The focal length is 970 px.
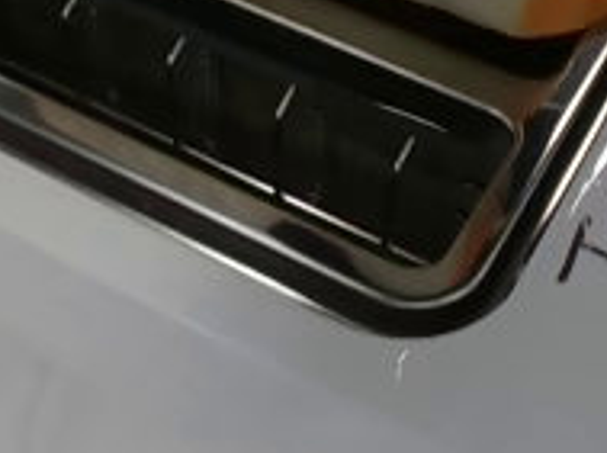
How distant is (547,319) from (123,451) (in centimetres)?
17.7

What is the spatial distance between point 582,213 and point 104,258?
0.209m

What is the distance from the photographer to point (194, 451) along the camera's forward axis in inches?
14.75

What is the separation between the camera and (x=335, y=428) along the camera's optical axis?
37.7 centimetres

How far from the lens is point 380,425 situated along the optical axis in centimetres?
37.8

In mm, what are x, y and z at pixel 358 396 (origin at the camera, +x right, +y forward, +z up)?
(21, 384, -67)

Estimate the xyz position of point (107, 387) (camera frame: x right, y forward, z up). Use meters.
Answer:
(-0.077, 0.389, -0.063)

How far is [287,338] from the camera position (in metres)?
0.398

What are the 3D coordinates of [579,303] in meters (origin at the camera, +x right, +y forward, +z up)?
(0.115, 0.403, -0.032)

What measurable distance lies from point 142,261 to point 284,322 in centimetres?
6.7

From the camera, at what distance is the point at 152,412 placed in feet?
1.257

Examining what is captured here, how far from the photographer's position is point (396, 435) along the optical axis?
376 mm

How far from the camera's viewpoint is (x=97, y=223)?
0.430 metres

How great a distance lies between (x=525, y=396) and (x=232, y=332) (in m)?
0.120

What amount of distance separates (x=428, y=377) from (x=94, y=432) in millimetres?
131

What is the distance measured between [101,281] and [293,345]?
8.7cm

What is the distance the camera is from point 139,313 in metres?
0.406

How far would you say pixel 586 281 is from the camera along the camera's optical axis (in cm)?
40.8
